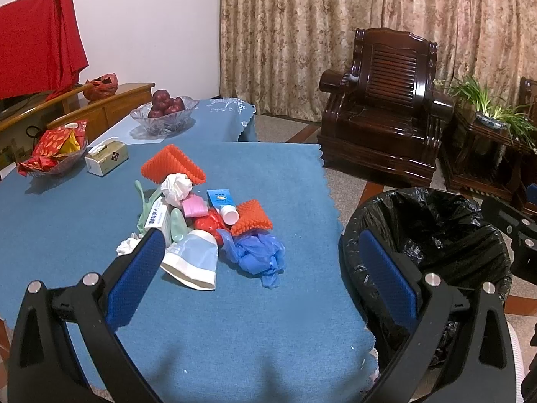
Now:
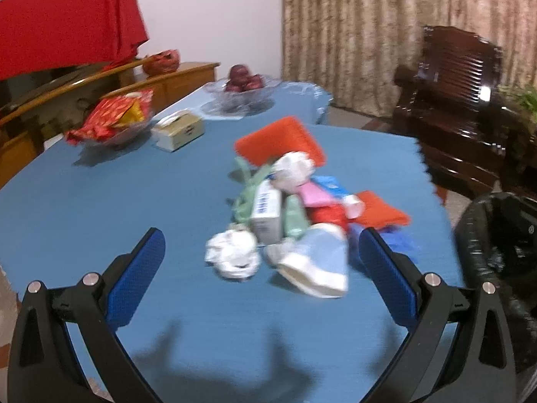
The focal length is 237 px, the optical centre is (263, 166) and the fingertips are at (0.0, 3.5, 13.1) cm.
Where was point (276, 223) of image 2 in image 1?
[164, 231]
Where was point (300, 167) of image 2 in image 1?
[178, 186]
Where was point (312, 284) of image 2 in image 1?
[187, 278]
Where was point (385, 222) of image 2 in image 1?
[248, 226]
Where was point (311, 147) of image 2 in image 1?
[189, 169]
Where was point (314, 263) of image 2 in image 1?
[185, 262]
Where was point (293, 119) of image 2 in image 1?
[173, 147]
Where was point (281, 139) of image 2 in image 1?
[166, 163]
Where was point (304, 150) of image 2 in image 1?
[182, 171]
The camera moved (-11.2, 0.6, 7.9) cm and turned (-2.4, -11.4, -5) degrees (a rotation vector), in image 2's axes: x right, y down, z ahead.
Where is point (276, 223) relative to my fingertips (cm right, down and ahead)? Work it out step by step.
Match in image 1: (164, 231)
Lens distortion: too large to triangulate
Depth by eye: about 28.6 cm
Right of the camera: about 1.6 cm
Down from the camera: about 7.1 cm
From the fingertips = (right, down, depth) - fingertips = (1.6, 7.1, 28.6) - (0.0, 3.5, 13.1) = (1.6, 3.6, 15.5) cm
Between the fingers? no
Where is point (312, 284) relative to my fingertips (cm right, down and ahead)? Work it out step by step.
Match in image 1: (187, 278)
Lens distortion: too large to triangulate
Depth by eye: about 23.4 cm
Right of the camera: about 5.4 cm
Down from the camera: about 13.0 cm
From the fingertips = (right, down, depth) - fingertips = (5.4, 13.0, 23.4) - (0.0, 3.5, 13.1) = (5.4, 9.5, 10.3) cm
Between the fingers? no
